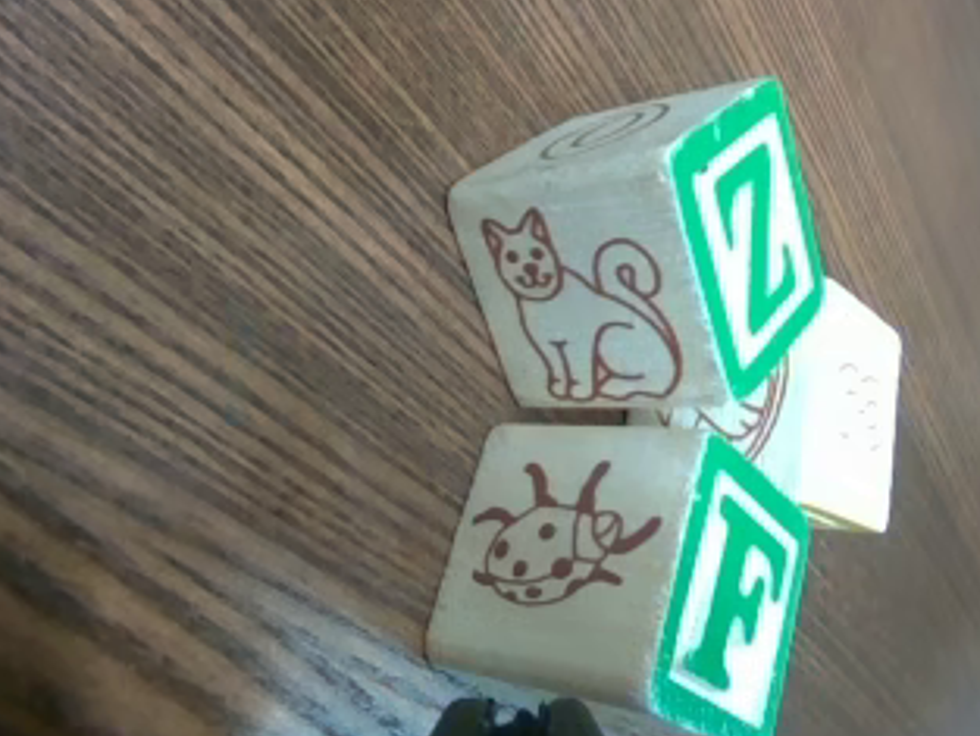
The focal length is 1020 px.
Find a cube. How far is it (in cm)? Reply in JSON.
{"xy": [634, 227], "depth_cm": 10.5}
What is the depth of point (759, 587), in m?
0.11
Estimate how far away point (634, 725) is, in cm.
15.0
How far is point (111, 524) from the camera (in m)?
0.09
